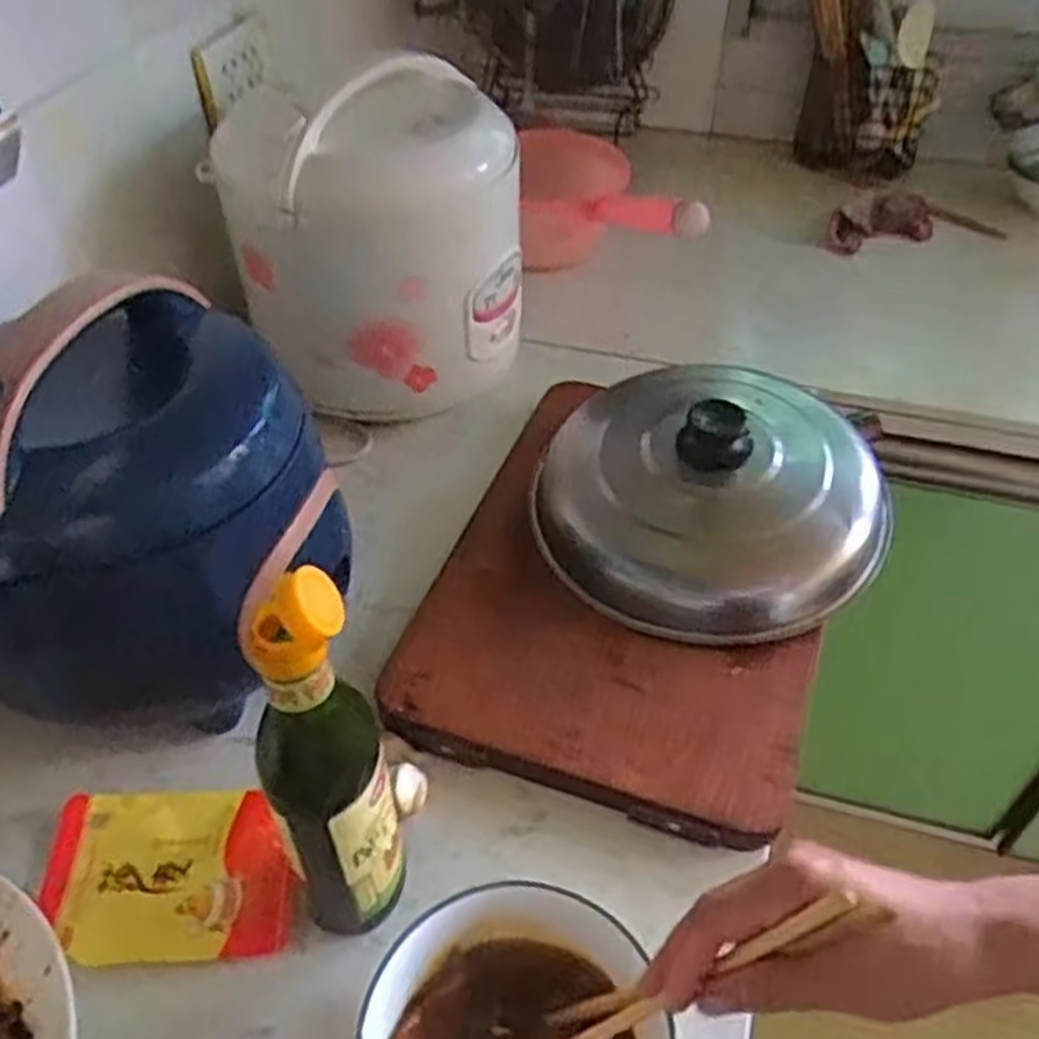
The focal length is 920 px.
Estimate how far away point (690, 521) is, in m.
0.650
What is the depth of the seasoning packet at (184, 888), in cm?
54.5
